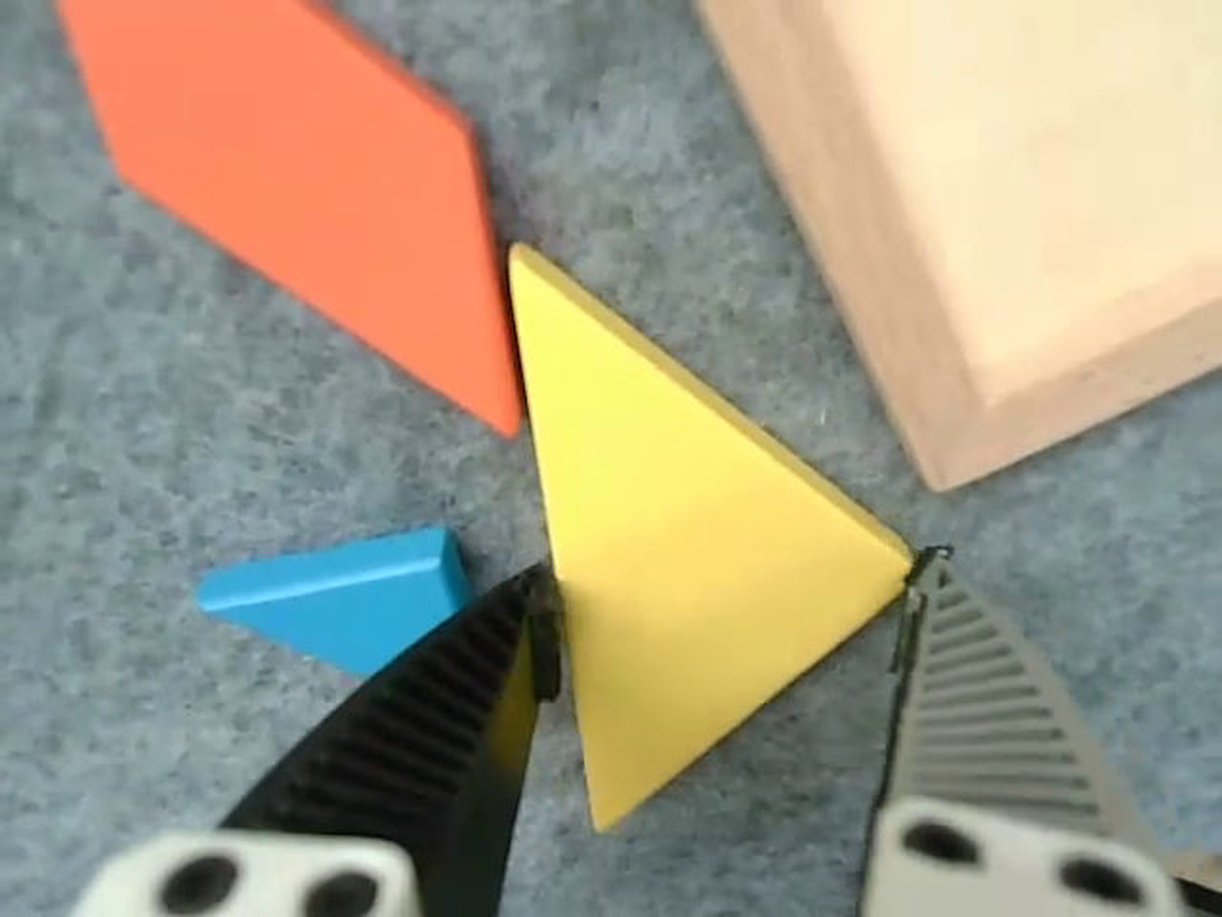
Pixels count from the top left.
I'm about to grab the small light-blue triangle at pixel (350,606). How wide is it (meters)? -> For the small light-blue triangle at pixel (350,606), the width is 0.017m.
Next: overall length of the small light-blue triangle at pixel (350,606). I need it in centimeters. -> End to end, the small light-blue triangle at pixel (350,606) spans about 2.9cm.
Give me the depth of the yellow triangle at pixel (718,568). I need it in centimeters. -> Along the camera's viewing axis, the yellow triangle at pixel (718,568) is 11.4cm out.
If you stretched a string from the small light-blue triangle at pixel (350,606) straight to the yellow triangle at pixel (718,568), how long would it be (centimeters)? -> Taking depth into account, the small light-blue triangle at pixel (350,606) and the yellow triangle at pixel (718,568) are 4.9cm apart.
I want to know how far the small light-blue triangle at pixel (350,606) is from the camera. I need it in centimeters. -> The distance between the lens and the small light-blue triangle at pixel (350,606) is 11.3cm.
